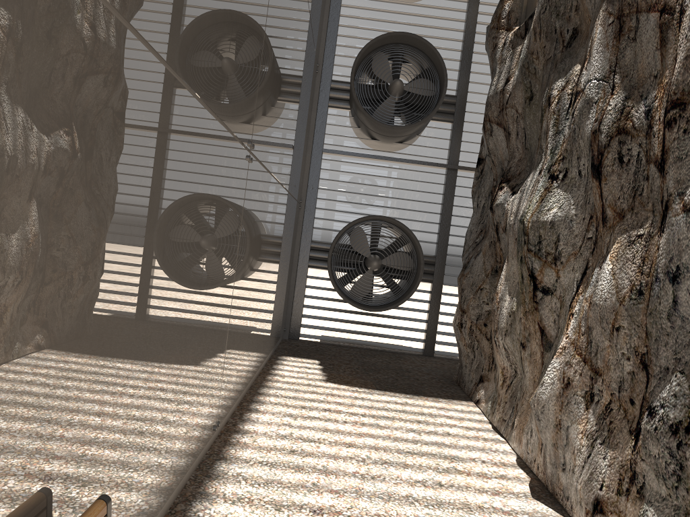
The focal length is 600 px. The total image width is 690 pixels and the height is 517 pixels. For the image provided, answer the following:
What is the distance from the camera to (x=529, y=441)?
5.60 m

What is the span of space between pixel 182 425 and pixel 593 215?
3586mm

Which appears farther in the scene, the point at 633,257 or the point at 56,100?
the point at 633,257

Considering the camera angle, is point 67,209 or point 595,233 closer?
point 67,209

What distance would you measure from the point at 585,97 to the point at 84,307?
14.9ft

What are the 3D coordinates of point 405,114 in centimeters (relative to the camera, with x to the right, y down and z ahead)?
(111, -264, 1095)

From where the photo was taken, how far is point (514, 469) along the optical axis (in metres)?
5.49

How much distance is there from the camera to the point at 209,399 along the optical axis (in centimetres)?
461

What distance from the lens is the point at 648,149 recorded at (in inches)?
163

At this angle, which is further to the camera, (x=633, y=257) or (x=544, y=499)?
(x=544, y=499)

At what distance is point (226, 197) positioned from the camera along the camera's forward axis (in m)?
4.32

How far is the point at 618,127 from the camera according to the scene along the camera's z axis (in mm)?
4515

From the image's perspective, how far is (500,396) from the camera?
6.90 m

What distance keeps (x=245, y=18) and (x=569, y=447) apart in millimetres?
3986

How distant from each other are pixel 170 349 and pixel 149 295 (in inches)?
23.2

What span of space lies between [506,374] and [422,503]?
2789 mm

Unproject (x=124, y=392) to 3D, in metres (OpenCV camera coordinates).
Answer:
(-0.98, 0.60, 2.65)

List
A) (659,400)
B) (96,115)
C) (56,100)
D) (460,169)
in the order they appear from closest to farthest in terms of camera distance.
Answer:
(56,100)
(96,115)
(659,400)
(460,169)

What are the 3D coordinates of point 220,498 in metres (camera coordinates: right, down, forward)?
(-0.86, 1.66, 4.12)

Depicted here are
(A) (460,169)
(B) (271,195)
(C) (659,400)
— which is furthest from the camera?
(A) (460,169)

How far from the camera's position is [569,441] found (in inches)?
181

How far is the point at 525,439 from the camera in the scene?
5.70 metres

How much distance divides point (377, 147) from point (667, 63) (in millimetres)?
7562
